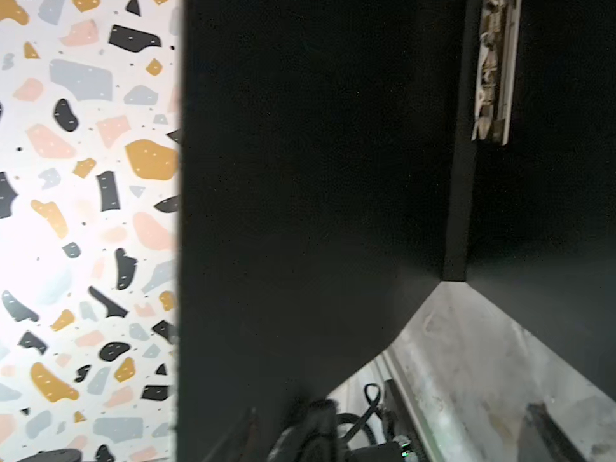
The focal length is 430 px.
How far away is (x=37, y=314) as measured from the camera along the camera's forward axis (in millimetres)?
702

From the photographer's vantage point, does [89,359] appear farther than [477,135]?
Yes

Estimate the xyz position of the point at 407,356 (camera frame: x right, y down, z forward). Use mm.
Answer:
(115, 131, 484)

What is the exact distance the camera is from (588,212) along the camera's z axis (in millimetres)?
192

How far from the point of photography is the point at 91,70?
23.29 inches

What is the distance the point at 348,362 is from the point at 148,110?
19.93 inches

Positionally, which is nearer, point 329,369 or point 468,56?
point 329,369

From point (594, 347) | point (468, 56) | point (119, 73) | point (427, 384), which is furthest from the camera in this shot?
point (119, 73)

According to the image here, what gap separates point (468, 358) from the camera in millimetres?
336

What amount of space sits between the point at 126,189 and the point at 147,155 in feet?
0.175

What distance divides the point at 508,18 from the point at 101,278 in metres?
0.636

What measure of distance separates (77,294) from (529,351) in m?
0.634

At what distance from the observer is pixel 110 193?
65.0 cm

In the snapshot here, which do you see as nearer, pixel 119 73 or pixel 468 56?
pixel 468 56

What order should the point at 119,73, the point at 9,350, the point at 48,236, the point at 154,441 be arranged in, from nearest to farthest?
the point at 119,73 → the point at 48,236 → the point at 9,350 → the point at 154,441

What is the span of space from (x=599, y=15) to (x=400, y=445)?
418mm

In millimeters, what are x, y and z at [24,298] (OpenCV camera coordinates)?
(-377, 80, 691)

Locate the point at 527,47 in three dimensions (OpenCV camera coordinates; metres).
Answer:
(0.134, -0.105, 0.231)

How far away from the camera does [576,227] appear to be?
20.1cm

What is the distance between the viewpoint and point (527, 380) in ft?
0.846

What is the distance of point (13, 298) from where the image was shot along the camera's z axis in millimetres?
690

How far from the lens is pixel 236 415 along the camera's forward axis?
5.81 inches

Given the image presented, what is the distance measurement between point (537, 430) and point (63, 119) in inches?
25.95
